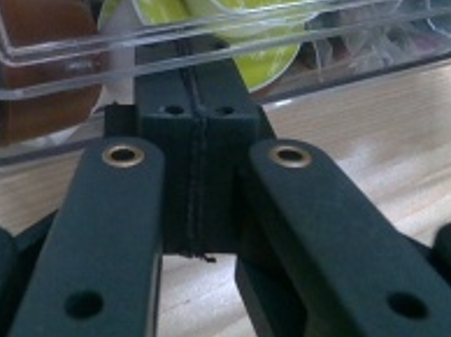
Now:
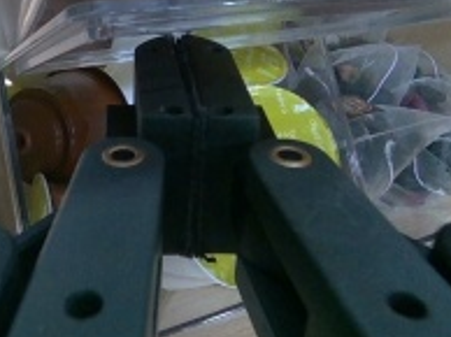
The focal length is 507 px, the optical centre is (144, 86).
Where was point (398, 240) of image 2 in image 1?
on the gripper
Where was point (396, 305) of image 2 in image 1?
on the gripper
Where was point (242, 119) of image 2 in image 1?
on the gripper
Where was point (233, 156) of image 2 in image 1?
on the gripper
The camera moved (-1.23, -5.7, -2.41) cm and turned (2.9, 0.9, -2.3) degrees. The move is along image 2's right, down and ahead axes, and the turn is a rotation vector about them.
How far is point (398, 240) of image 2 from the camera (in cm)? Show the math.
Match in image 1: it moves with the camera, so can't triangulate
Estimated depth ≈ 6.0 cm
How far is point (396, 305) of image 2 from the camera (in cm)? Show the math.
Match in image 1: it moves with the camera, so can't triangulate
Estimated depth ≈ 5.3 cm
